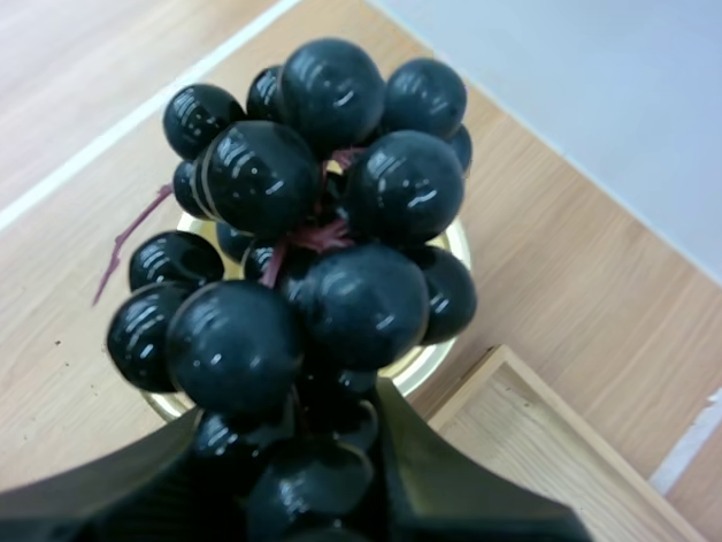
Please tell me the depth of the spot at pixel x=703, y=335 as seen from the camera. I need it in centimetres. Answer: Close to 30.2 cm.
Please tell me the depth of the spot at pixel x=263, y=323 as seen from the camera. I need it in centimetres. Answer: Close to 7.5 cm.
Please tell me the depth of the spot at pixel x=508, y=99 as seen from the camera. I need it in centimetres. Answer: Close to 34.6 cm.
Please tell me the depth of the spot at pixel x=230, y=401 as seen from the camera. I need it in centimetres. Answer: Close to 7.3 cm.
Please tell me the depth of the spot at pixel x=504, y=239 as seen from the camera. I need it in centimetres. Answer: Close to 32.4 cm.
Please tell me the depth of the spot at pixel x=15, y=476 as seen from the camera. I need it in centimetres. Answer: Close to 27.8 cm.
